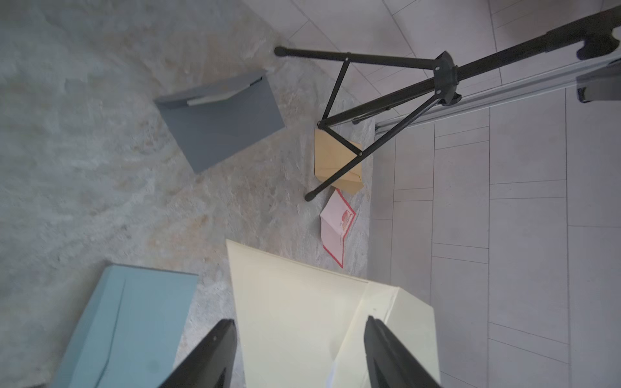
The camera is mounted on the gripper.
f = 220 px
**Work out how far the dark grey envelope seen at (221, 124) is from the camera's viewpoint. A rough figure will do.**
372 mm

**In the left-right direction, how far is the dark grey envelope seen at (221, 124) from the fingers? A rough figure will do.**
Left: 137 mm

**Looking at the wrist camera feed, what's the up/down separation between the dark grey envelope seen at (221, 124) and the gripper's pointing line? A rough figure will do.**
Up: 34 mm

